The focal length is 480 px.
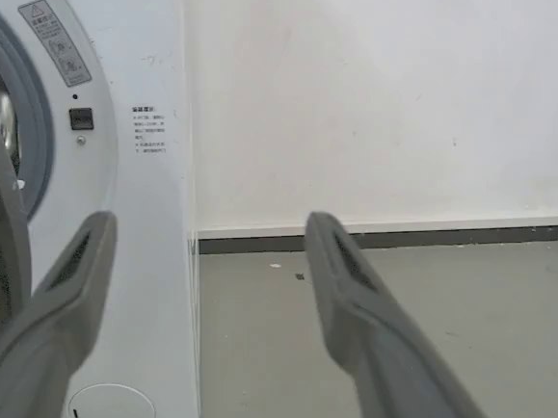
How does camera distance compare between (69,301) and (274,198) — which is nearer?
(69,301)

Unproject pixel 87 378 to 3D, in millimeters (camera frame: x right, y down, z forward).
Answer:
(-238, 214, 561)

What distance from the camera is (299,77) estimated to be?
948 millimetres

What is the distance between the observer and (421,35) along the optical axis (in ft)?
3.129

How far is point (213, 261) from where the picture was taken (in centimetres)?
108.5

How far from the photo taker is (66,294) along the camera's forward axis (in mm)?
80

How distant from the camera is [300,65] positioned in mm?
939

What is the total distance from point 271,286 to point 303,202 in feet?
0.649

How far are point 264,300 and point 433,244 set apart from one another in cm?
44.3

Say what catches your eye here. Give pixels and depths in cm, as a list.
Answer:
- grey gasket (26, 116): 42.5 cm

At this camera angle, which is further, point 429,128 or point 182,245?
point 429,128

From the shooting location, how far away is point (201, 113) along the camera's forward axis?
93.7cm

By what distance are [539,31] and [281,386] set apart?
32.81 inches

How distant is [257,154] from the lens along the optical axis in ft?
3.295

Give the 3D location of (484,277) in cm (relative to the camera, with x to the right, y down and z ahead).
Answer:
(42.6, 14.5, 106.9)

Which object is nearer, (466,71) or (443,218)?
(466,71)

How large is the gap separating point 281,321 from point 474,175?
1.794 ft

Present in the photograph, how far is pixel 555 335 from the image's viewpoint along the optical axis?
91.2cm
